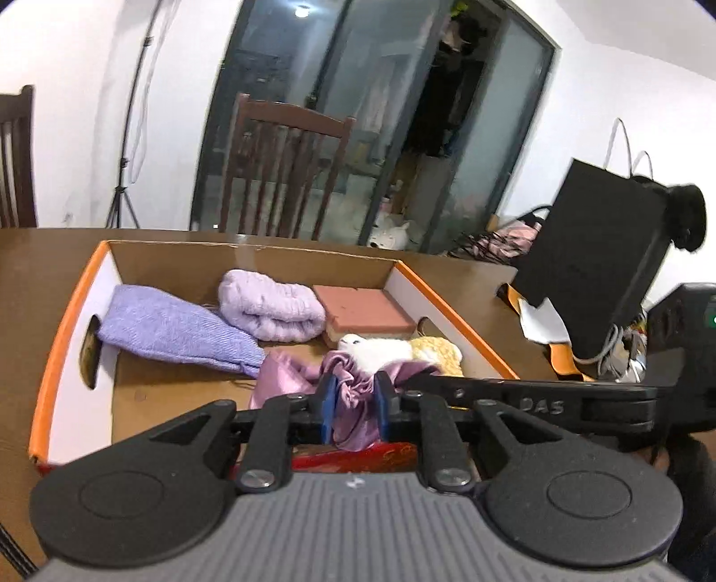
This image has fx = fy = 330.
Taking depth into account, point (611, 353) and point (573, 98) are two hundred seventy-seven centimetres apart.
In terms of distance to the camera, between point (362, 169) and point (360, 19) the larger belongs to point (362, 169).
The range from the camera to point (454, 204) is two hundred forty-two centimetres.
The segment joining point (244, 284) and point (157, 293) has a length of eight centimetres.
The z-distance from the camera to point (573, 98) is two hundred centimetres.
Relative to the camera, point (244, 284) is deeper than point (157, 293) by five centimetres.
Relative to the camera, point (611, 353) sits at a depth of forty-two centimetres.
